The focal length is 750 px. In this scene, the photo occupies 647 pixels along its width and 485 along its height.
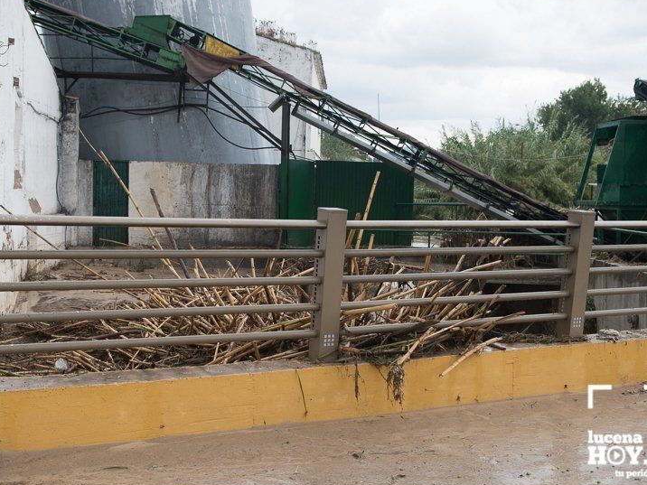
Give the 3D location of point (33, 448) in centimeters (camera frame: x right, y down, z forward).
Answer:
(-173, 123, 445)

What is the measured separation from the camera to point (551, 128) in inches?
1180

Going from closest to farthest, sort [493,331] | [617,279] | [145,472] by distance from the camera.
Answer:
[145,472], [493,331], [617,279]

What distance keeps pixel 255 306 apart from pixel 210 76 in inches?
604

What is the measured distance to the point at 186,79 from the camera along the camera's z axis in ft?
67.8

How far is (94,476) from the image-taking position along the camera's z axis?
428 centimetres

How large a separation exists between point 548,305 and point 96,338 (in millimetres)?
9920

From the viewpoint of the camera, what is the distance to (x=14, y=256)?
4360 mm

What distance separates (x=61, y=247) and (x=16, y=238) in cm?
611

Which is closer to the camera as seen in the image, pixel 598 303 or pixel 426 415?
pixel 426 415

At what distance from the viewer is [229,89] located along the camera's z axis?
22816mm

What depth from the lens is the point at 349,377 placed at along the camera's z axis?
215 inches

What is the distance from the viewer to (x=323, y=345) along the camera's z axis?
17.8ft

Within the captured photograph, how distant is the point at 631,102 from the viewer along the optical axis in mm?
50798

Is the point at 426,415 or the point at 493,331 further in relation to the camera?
the point at 493,331

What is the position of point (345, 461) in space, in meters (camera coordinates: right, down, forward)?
(0.14, 1.38, 4.73)

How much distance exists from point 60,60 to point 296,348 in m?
18.0

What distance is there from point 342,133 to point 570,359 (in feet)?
45.9

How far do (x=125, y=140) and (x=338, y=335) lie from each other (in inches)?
688

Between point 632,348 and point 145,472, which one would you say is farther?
point 632,348

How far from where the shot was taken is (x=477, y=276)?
6.11 m

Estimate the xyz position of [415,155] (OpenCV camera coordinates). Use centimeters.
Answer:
(239, -226, 1962)

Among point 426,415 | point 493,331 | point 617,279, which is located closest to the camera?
point 426,415
